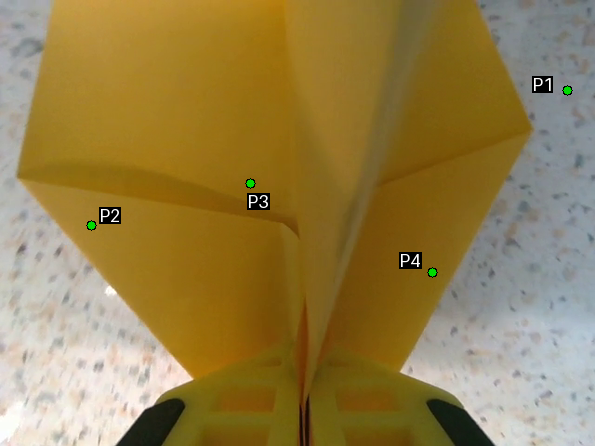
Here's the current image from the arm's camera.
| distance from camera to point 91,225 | 8.1 cm |
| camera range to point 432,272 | 9.0 cm |
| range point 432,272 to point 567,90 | 5.1 cm |
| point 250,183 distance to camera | 8.1 cm |
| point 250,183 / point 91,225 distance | 3.7 cm |
